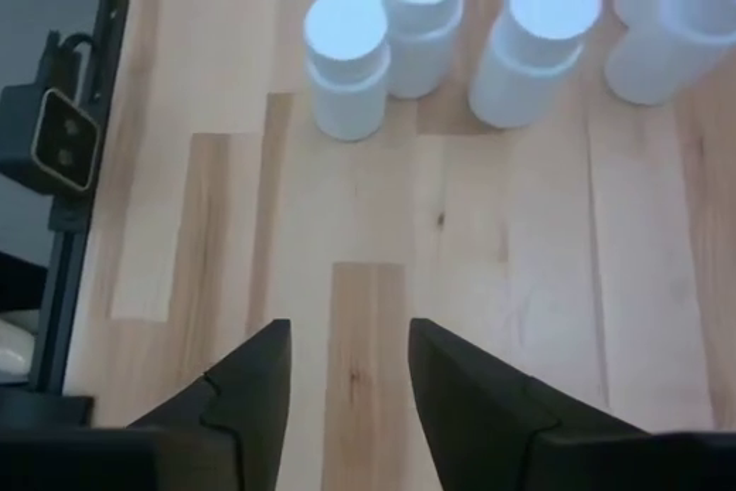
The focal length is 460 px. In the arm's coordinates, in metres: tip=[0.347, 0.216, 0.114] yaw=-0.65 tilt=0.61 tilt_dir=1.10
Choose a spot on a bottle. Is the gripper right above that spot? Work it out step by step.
Bottle: pixel (534, 50)
Spot straight below the gripper: (362, 353)
Gap right in the image ≈ 0.075 m
Gap up in the image ≈ 0.122 m
Image right, in the arm's axes = (cos(yaw), sin(yaw)) = (cos(-0.65), sin(-0.65)) = (0.796, -0.605)
Image up, in the arm's axes = (-sin(yaw), cos(yaw)) = (0.605, 0.796)
Move = gap right · image right + gap up · image up = 0.075 · (0.796, -0.605) + 0.122 · (0.605, 0.796) = (0.134, 0.052) m
New position = tip + move = (0.347, 0.216) + (0.134, 0.052) = (0.481, 0.268) m
Length of the move = √(0.134² + 0.052²) = 0.144 m
Lined up (within 0.02 m)? 0.144 ≥ 0.02, so no
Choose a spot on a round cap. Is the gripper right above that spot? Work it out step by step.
Round cap: pixel (344, 26)
Spot straight below the gripper: (362, 353)
Gap right in the image ≈ -0.003 m
Gap up in the image ≈ 0.133 m
Image right, in the arm's axes = (cos(yaw), sin(yaw)) = (cos(-0.65), sin(-0.65)) = (0.796, -0.605)
Image up, in the arm's axes = (-sin(yaw), cos(yaw)) = (0.605, 0.796)
Move = gap right · image right + gap up · image up = -0.003 · (0.796, -0.605) + 0.133 · (0.605, 0.796) = (0.078, 0.108) m
New position = tip + move = (0.347, 0.216) + (0.078, 0.108) = (0.425, 0.324) m
Length of the move = √(0.078² + 0.108²) = 0.133 m
Lined up (within 0.02 m)? 0.133 ≥ 0.02, so no
